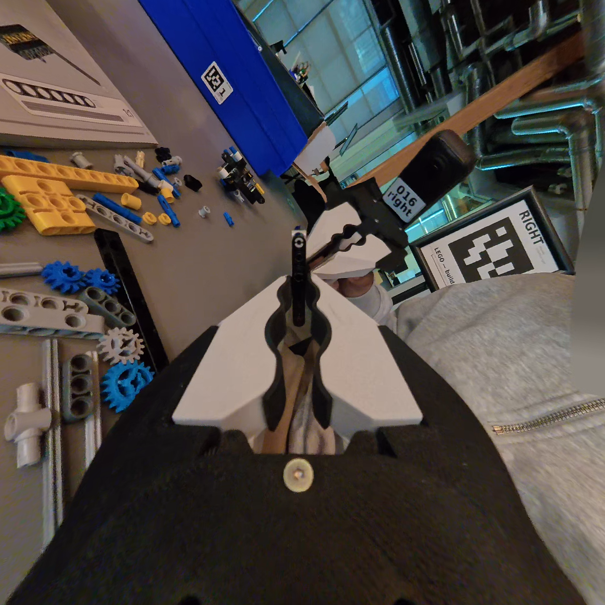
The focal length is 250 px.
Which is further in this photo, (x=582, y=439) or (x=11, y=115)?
(x=582, y=439)

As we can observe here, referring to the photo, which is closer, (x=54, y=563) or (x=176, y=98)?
(x=54, y=563)

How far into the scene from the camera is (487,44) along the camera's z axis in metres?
2.832

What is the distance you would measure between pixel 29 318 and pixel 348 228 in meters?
0.201

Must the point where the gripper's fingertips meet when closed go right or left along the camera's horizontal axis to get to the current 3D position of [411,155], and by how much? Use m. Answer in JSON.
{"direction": "right", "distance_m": 1.056}

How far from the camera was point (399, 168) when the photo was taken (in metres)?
2.522

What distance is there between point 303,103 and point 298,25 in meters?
6.547

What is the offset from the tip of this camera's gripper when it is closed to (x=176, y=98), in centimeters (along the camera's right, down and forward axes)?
(-14.8, -22.6, 14.6)

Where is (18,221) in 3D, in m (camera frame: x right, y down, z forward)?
(-0.111, -0.031, 0.099)

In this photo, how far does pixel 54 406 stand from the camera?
0.085 m

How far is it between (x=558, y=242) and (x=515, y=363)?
24.81 inches

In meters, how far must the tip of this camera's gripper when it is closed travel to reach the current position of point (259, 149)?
0.363

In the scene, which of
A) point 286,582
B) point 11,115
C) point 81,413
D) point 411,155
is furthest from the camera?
point 411,155

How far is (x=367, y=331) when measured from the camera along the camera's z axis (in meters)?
0.093

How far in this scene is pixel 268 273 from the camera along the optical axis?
293 millimetres

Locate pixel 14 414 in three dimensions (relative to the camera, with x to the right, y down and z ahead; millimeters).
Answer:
(-86, 34, 76)

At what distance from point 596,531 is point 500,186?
4481 millimetres

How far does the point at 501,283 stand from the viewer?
0.333 meters

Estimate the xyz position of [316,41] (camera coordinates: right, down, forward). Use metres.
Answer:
(0.277, -5.039, 4.899)

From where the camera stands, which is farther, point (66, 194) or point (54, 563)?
point (66, 194)

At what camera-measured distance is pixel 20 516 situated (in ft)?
0.235

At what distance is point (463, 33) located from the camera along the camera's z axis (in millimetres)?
3144

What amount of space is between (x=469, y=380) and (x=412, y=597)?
240 millimetres

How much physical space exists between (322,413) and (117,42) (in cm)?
37.1

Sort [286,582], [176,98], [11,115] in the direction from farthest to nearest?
[176,98] > [11,115] > [286,582]

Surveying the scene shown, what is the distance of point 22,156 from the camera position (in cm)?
11.3

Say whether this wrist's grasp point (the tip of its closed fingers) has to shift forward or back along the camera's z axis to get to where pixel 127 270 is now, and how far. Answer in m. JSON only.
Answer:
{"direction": "back", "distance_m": 0.024}
